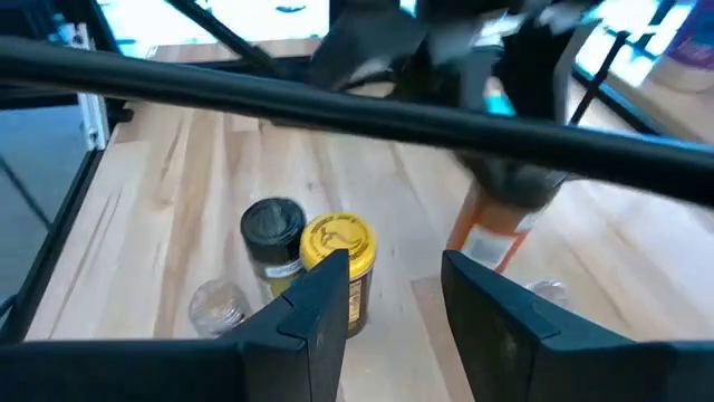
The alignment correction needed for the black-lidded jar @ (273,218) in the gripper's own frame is 7 cm left and 4 cm down.
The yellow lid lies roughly 13 cm from the fingertips.
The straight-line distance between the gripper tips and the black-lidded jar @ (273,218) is 15 cm.
